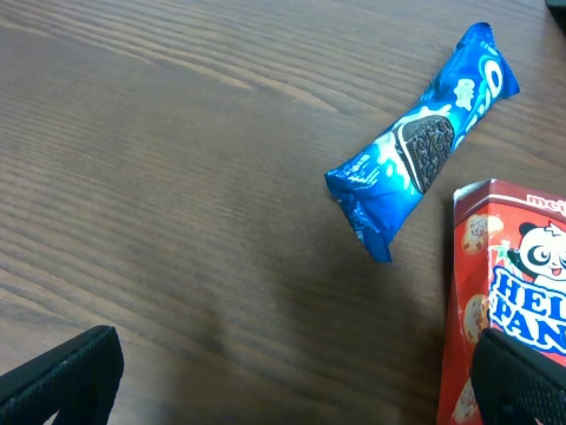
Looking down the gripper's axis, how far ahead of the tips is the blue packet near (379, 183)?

0.101 m

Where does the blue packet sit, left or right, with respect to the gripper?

right

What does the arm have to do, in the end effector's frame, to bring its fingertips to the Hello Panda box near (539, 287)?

0.102 m right, 0.025 m down and 0.057 m forward

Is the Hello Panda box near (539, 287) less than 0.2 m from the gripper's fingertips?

yes

